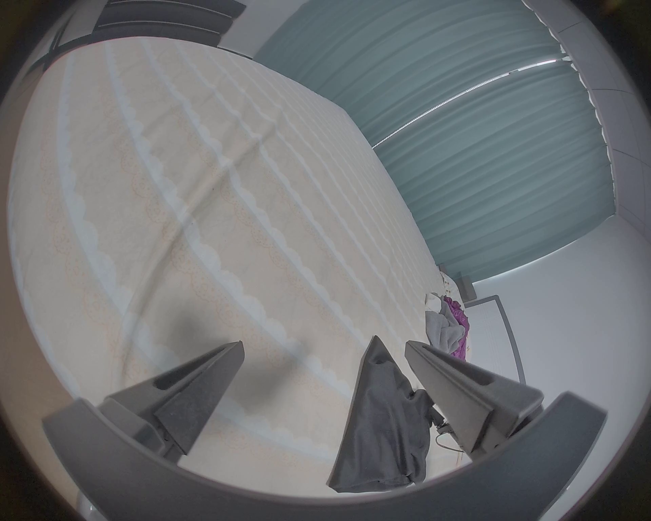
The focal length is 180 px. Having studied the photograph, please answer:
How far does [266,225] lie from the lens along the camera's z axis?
186mm

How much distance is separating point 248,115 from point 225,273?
10.32 inches

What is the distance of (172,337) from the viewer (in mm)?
90

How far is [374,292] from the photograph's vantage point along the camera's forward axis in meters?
0.318

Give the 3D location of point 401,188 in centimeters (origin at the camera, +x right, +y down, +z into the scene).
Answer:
(67.4, -64.1, 141.9)

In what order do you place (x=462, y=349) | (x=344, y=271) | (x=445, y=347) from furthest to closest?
(x=462, y=349) > (x=445, y=347) > (x=344, y=271)

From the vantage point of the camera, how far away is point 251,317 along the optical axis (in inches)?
5.53

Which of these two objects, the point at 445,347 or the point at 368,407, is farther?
the point at 445,347

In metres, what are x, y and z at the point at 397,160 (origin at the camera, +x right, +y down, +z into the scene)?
(0.612, -0.849, 1.299)

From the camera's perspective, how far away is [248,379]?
117mm

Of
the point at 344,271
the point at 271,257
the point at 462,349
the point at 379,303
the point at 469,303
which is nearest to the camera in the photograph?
the point at 271,257

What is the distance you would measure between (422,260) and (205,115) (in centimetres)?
97.5

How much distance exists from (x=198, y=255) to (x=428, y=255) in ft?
4.114

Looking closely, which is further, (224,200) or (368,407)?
(368,407)

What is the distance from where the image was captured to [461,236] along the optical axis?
1412mm

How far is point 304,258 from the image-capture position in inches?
8.43

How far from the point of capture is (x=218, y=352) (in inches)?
2.96

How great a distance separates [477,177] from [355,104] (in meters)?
1.185

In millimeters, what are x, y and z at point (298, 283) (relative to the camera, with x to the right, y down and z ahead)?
(-30, 25, 193)

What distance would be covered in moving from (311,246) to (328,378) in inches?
6.36

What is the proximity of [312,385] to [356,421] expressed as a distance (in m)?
0.082

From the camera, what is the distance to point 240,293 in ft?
0.462

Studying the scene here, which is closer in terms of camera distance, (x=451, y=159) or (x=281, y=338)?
(x=281, y=338)
